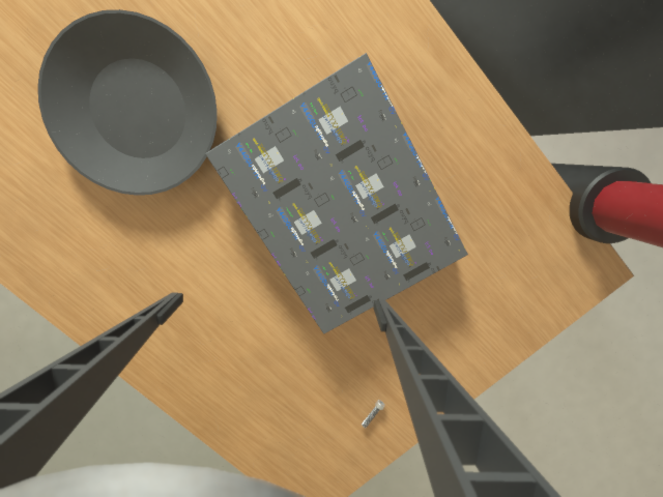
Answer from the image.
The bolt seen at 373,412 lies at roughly 50.5 cm from the camera.
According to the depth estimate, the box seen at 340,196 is 38.9 cm from the camera.
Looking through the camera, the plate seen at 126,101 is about 39.9 cm away.
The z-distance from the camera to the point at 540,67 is 83.8 cm.
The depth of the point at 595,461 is 164.1 cm.
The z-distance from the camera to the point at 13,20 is 37.9 cm.
